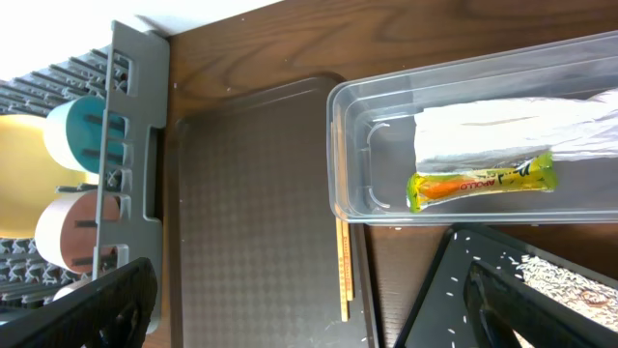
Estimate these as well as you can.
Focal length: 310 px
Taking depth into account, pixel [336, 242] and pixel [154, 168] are 31.4 centimetres apart.
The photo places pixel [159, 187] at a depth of 50.2 centimetres.
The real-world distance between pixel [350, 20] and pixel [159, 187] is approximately 38.1 centimetres.
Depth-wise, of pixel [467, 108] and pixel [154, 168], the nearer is pixel [467, 108].
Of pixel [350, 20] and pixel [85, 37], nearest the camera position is pixel [350, 20].
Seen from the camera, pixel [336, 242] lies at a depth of 38.0 centimetres.
